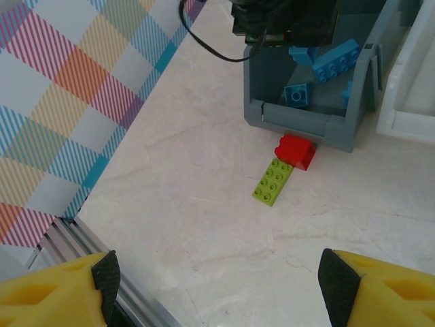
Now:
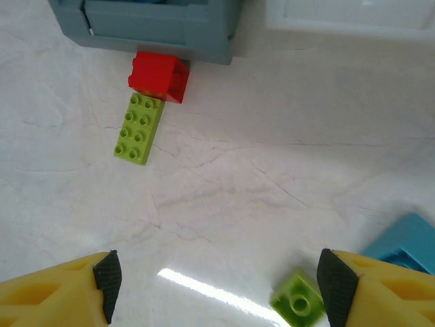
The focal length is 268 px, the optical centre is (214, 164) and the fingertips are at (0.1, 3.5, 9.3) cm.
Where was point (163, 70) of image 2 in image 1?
[301, 148]
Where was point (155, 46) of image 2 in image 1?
[299, 133]
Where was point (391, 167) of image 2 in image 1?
out of view
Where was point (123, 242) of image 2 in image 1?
[243, 257]
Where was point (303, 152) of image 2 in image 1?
[396, 221]
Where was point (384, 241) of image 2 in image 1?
out of view
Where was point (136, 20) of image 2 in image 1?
[292, 118]
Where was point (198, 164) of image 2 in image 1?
[311, 214]
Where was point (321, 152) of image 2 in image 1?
[412, 223]
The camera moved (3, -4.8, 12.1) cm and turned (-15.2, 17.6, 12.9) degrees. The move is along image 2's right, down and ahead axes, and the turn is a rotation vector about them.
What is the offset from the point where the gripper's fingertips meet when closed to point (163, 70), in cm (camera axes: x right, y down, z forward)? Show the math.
In image 1: (301, 148)
Lens distortion: small
Without the rotation = (301, 148) rotated by (15.2, -17.6, -12.9) degrees = (205, 66)
Disparity in x = 205 - 163 = 42 px
Pixels from centre = 205 - 214 = -9 px
Depth = (focal length × move right - pixels from centre × move ahead) / disparity = (268 × 3 - (-9) × 12.1) / 42 = (804 - (-108.9)) / 42 = 912.9 / 42 = 21.7 cm
Right of the camera = (x - centre x) × depth / focal length = (163 - 214) × 21.7 / 268 = -4.1 cm
Down from the camera = (y - centre y) × depth / focal length = (70 - 164) × 21.7 / 268 = -7.6 cm
Offset = (right, down, depth) - fingertips = (-4.1, -7.6, 21.7) - (0.1, 3.5, 9.3) = (-4.2, -11.1, 12.4) cm
Between the fingers? no
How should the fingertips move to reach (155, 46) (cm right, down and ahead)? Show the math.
In image 1: (299, 133)
Lens distortion: small
Without the rotation = (299, 133) rotated by (15.2, -17.6, -12.9) degrees = (200, 50)
Disparity in x = 200 - 155 = 45 px
Pixels from centre = 200 - 214 = -14 px
Depth = (focal length × move right - pixels from centre × move ahead) / disparity = (268 × 3 - (-14) × 12.1) / 45 = (804 - (-169.4)) / 45 = 973.4 / 45 = 21.6 cm
Right of the camera = (x - centre x) × depth / focal length = (155 - 214) × 21.6 / 268 = -4.8 cm
Down from the camera = (y - centre y) × depth / focal length = (46 - 164) × 21.6 / 268 = -9.5 cm
Offset = (right, down, depth) - fingertips = (-4.8, -9.5, 21.6) - (0.1, 3.5, 9.3) = (-4.9, -13.0, 12.3) cm
Between the fingers? no
